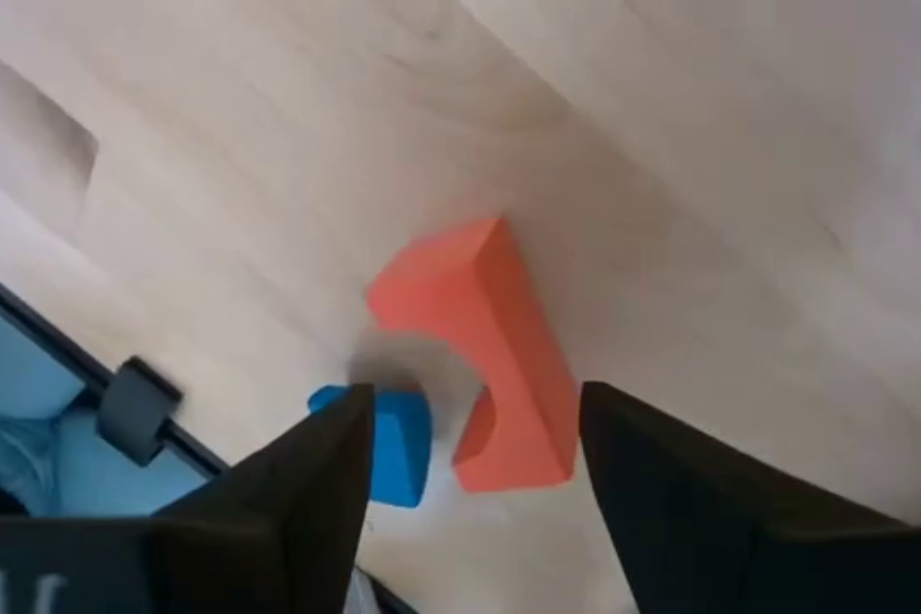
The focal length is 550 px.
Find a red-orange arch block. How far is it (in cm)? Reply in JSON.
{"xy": [490, 341], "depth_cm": 12.2}
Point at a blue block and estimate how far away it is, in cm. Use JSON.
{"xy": [394, 447], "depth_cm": 16.1}
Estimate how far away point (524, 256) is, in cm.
14.0
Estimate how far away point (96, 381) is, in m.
0.228
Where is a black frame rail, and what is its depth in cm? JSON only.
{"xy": [132, 401], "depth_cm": 21.6}
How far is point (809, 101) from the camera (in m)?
0.104
